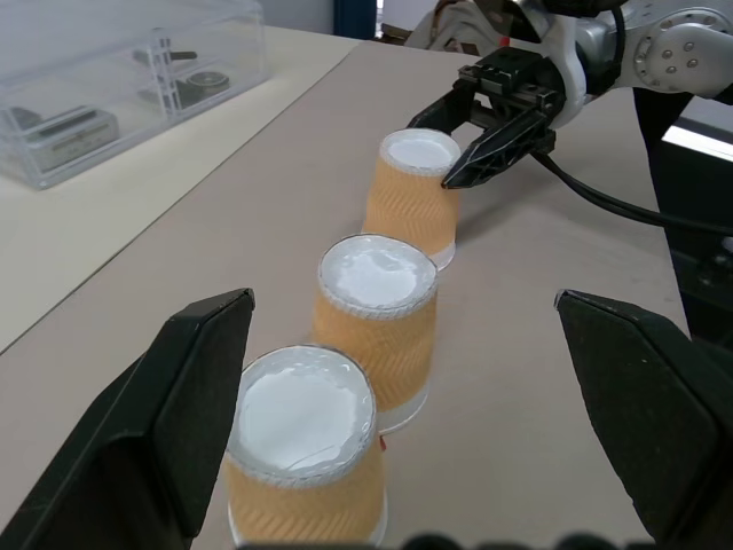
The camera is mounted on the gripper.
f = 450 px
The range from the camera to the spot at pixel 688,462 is 63 mm.
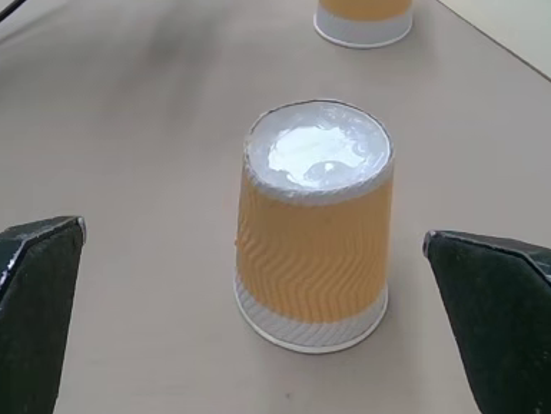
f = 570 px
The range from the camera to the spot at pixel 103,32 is 412 mm.
